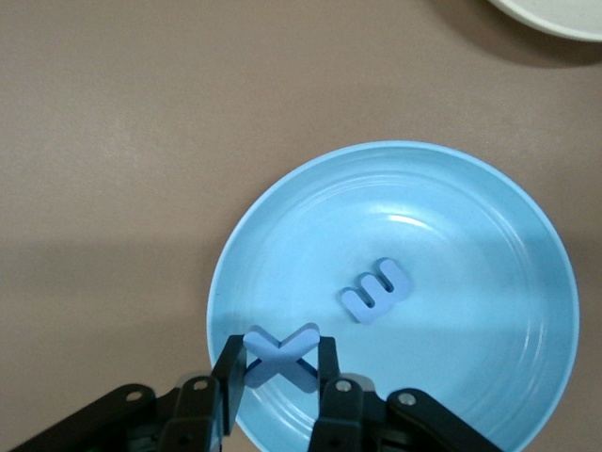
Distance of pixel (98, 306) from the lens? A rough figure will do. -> It's roughly 9 inches from the lens.
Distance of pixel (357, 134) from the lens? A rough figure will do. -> It's roughly 8 inches from the lens.
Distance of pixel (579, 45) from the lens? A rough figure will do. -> It's roughly 8 inches from the lens.
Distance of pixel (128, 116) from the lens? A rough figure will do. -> It's roughly 8 inches from the lens.
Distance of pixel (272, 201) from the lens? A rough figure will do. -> It's roughly 8 inches from the lens.
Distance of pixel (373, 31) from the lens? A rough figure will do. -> It's roughly 8 inches from the lens.
